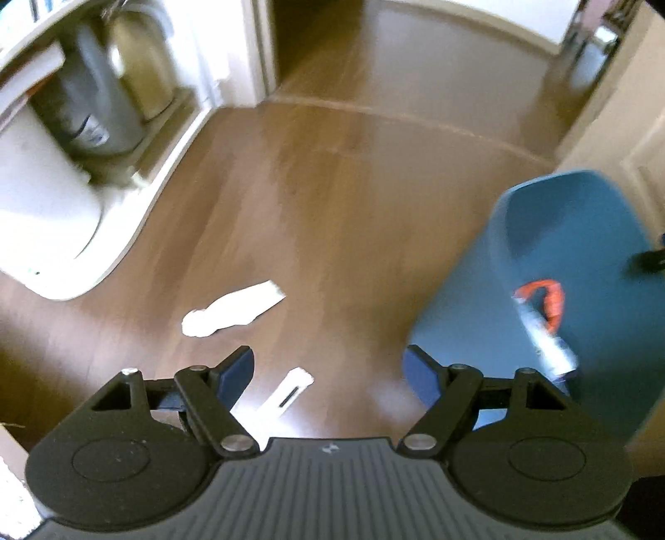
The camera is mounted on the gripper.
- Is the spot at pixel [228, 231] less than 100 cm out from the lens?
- yes
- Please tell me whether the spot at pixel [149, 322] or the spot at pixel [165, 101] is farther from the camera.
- the spot at pixel [165, 101]
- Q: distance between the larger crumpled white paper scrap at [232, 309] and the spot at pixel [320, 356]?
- approximately 14.6 cm
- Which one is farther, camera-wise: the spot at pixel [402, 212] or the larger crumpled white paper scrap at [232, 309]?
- the spot at pixel [402, 212]
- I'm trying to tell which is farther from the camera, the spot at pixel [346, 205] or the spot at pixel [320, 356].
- the spot at pixel [346, 205]
